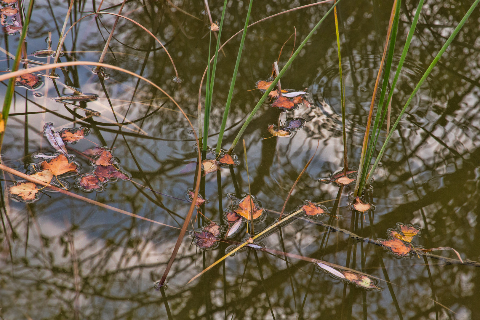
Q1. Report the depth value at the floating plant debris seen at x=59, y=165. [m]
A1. 0.56 m

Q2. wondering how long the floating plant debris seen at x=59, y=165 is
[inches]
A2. 2 in

